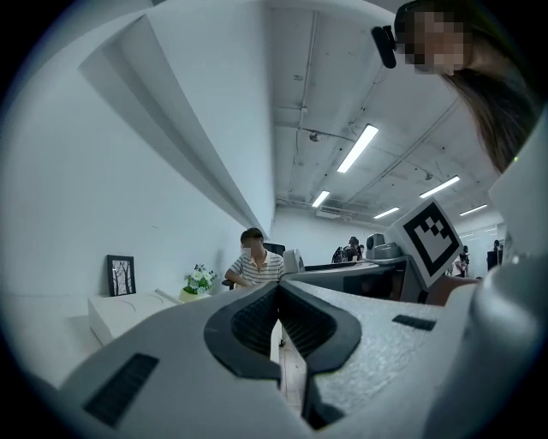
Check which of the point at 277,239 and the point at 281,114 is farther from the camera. the point at 277,239
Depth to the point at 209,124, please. 0.49 m
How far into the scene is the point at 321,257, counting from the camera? 4.32 m
